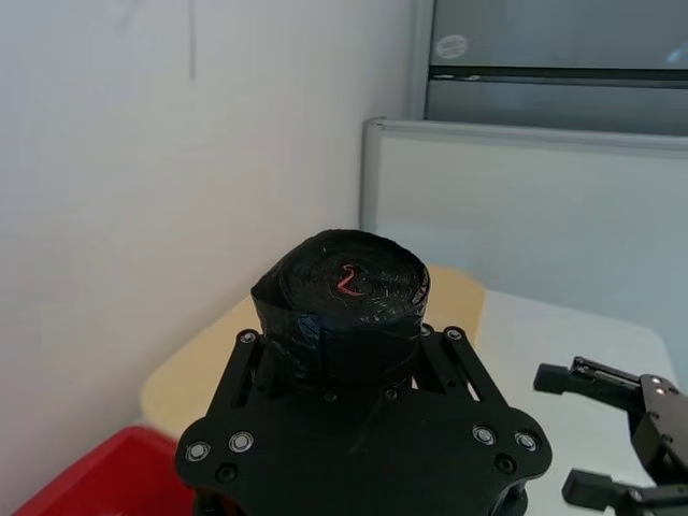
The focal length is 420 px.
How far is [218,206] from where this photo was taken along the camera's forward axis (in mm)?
483

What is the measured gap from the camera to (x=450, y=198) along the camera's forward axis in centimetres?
84.8

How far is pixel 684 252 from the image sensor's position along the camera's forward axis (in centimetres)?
72.0

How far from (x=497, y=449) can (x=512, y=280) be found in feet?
2.581

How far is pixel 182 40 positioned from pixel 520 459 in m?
0.411

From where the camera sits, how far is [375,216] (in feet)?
2.991

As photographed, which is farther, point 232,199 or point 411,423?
point 232,199

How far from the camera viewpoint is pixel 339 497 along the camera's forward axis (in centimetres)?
11.4

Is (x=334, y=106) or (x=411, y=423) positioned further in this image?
(x=334, y=106)

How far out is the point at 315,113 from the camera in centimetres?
61.8

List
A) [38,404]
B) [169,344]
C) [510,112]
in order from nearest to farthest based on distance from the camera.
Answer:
[38,404], [169,344], [510,112]

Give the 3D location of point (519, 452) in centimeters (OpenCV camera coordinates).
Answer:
(5.3, 5.8, 12.6)

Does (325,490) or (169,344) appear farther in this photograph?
(169,344)

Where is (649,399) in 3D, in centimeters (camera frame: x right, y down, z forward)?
(19.5, 8.9, 26.7)

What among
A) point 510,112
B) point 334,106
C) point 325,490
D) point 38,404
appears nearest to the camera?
point 325,490

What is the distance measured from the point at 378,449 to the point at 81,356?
335mm

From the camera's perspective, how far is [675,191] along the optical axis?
2.283 ft

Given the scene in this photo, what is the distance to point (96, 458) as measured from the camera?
34.8 centimetres

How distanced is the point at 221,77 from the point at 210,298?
247 mm

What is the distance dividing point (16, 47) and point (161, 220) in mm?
177

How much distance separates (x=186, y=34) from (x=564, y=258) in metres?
0.731

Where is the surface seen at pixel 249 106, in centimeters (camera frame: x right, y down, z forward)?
(-10.6, -17.5, 48.2)

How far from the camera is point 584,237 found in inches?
30.48
